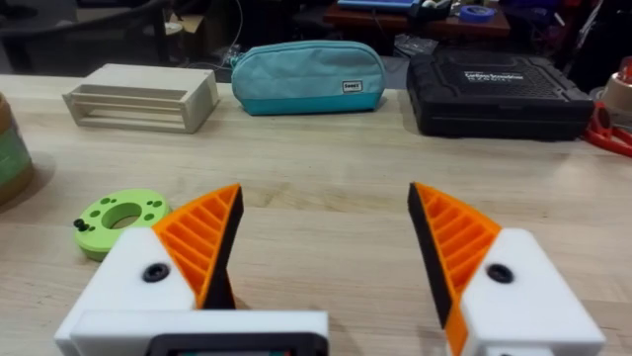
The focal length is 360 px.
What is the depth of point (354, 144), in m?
0.502
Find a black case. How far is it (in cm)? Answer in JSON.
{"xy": [504, 94], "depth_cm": 48.5}
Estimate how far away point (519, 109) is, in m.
0.479
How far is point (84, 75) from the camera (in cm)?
105.7
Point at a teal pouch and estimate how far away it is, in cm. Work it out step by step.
Location: (307, 74)
Edge pixels: (231, 79), (385, 75)
Size in the image = sqrt((385 - 231)**2 + (79 - 75)**2) = 154 px
Actual size ~ 23.7 cm
Depth = focal length * actual size / size in the image = 360 * 23.7 / 154 = 55.4 cm
